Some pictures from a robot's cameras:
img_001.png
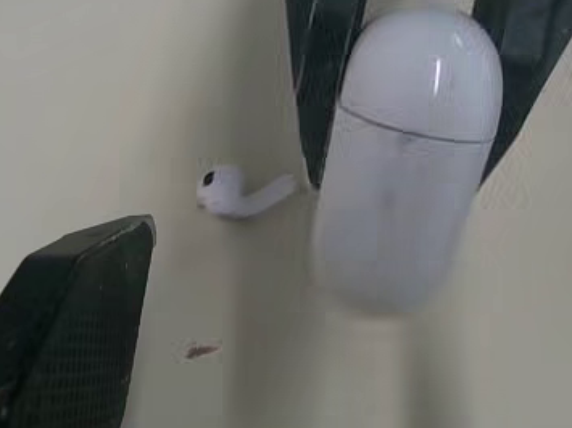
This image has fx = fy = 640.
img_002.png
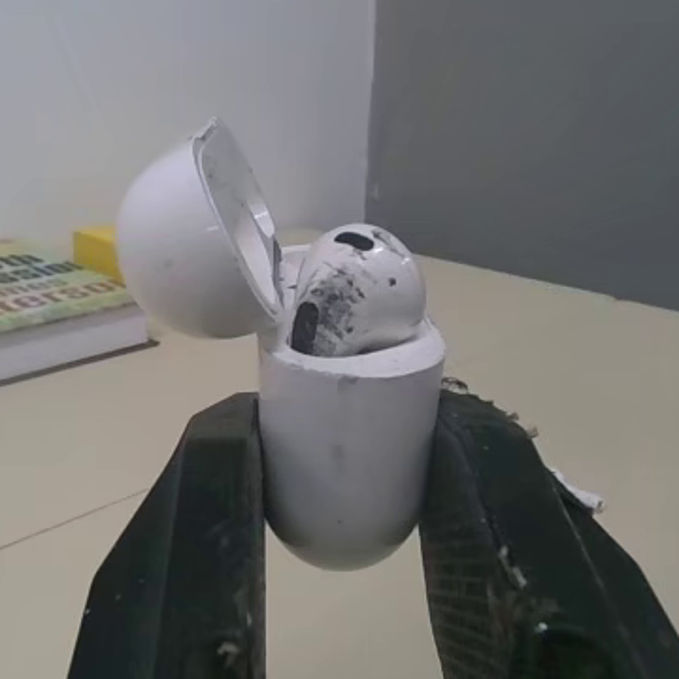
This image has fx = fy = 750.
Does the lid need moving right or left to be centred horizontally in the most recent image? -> right
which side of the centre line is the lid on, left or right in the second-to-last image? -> right
